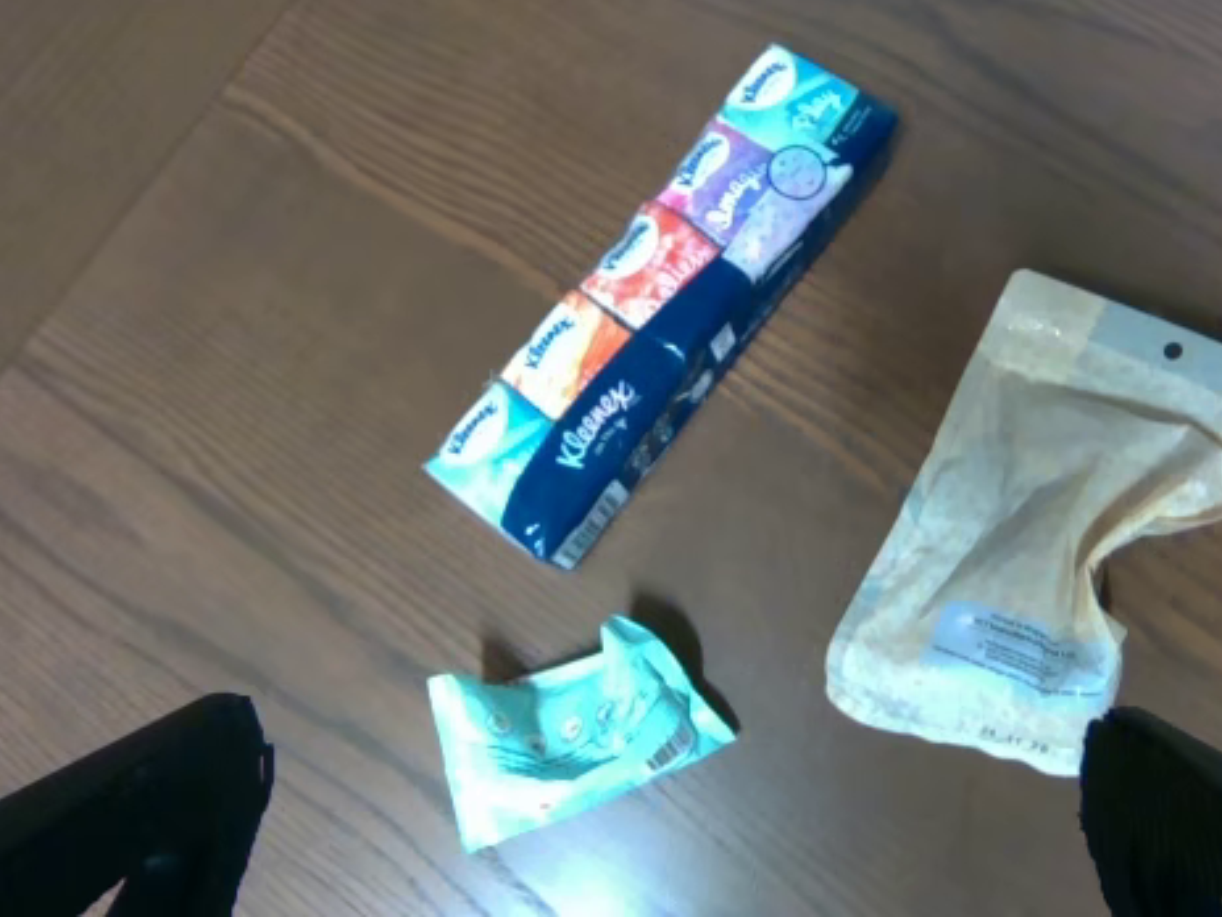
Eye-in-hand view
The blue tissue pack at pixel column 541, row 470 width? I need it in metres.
0.078 m.
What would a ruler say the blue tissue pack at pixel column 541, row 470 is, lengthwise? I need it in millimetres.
264 mm.
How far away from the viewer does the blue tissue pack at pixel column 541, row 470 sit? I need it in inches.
14.7 in.
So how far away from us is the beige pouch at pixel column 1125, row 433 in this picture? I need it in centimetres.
37.1 cm.
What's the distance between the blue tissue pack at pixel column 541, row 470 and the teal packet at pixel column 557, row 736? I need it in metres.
0.118 m.
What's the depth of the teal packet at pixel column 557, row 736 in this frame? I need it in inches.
14.9 in.
